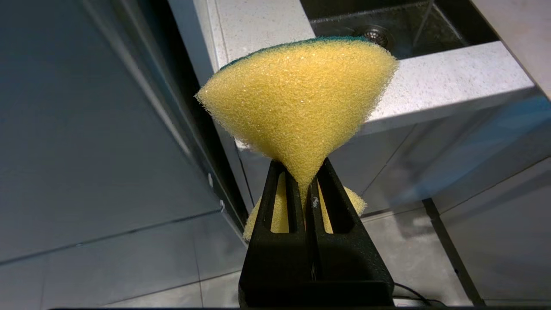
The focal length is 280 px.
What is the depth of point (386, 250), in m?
1.071
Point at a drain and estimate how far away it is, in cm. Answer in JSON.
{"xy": [373, 32], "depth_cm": 80.6}
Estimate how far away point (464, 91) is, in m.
0.415
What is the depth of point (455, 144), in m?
0.580
